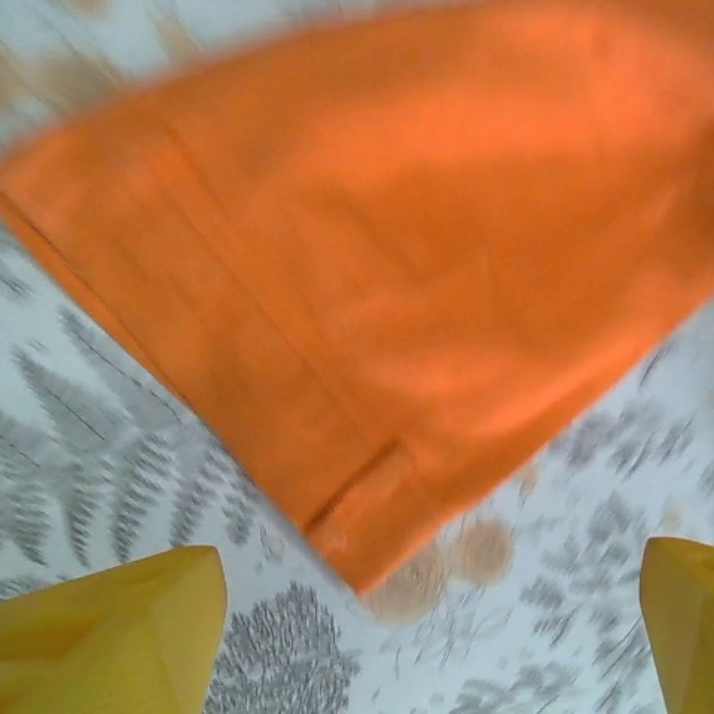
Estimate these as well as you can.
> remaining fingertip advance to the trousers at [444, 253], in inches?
7.3 inches
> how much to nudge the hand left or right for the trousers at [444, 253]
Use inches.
0.4 inches to the right
